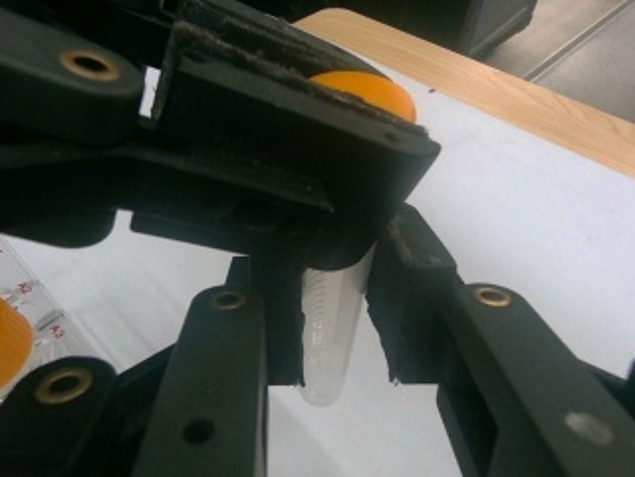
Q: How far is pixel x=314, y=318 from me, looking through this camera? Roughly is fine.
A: about 9cm
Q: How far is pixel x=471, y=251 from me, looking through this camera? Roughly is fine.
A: about 25cm
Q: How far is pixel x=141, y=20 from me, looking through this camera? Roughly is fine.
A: about 8cm
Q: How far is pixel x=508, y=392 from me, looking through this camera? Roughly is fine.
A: about 5cm
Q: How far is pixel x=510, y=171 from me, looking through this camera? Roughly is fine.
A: about 29cm
